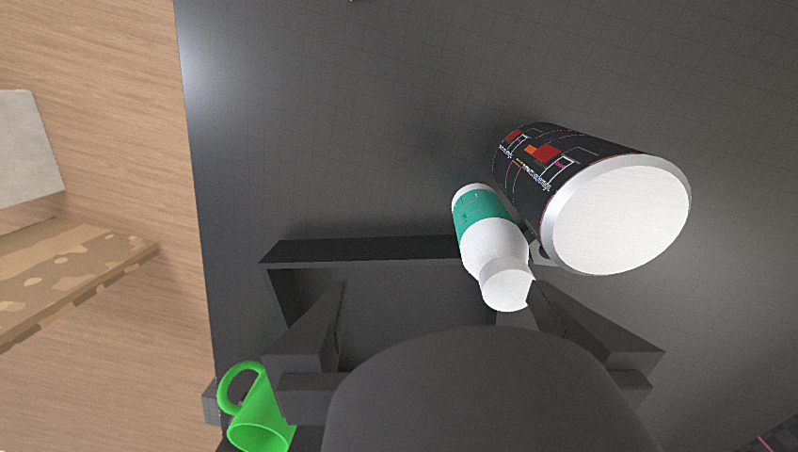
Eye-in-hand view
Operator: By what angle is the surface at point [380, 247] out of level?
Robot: 90 degrees
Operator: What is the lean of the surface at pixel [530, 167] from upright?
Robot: 0 degrees
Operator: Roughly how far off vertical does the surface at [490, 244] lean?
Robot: 20 degrees
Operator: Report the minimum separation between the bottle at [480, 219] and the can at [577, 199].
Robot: 0.5 cm
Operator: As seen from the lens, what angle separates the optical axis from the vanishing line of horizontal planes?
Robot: 62 degrees
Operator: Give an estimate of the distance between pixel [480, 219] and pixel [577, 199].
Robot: 6.8 cm
